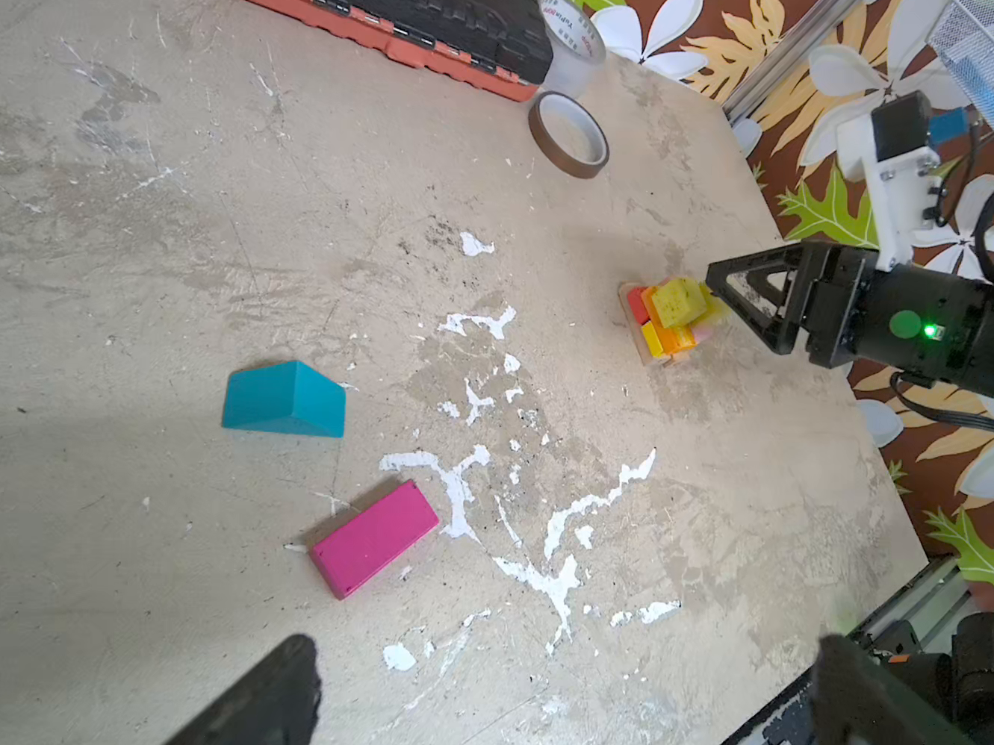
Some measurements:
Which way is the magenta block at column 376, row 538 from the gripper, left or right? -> left
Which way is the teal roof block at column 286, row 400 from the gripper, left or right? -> left
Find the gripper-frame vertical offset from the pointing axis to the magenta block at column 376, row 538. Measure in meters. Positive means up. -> -0.099
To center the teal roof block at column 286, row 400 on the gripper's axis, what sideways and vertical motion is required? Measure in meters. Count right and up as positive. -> (-0.138, -0.034)
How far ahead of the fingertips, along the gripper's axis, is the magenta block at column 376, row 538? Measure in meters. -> 0.141
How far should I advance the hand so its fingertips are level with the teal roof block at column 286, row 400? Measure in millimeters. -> 164
